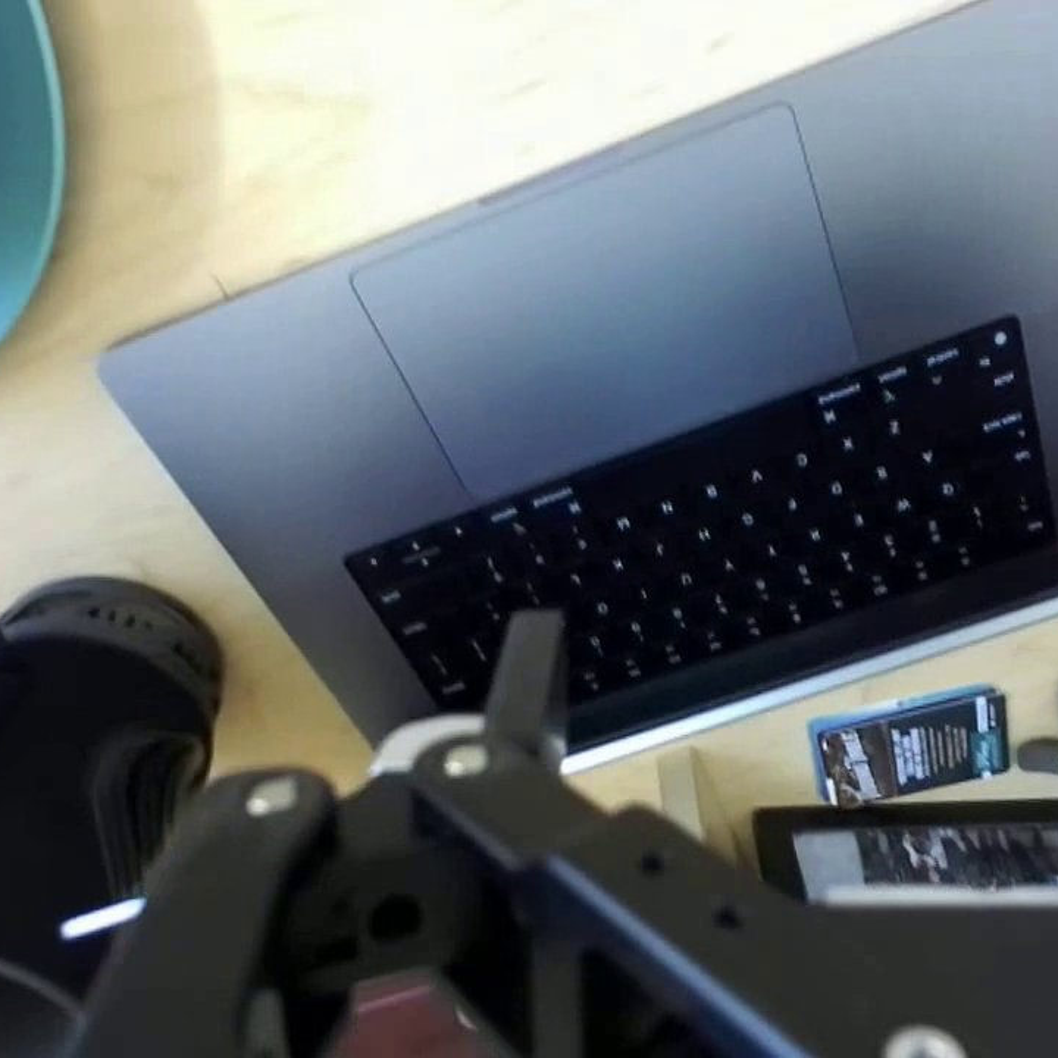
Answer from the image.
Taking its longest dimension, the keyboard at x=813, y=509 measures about 279 mm.
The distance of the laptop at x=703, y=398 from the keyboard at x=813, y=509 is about 70 mm.
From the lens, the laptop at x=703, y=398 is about 414 mm away.
